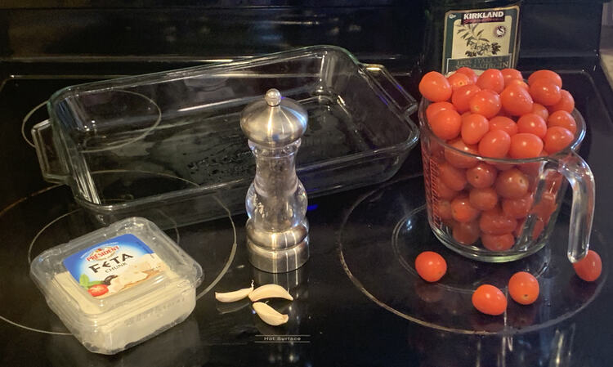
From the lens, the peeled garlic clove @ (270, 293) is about 83.0 cm away.
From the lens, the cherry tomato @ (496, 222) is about 84.1 cm away.
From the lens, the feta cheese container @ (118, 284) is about 79.0 cm away.
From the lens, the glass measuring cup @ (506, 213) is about 83.8 cm away.
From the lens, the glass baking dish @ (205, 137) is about 101.3 cm away.
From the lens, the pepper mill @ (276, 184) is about 83.3 cm away.
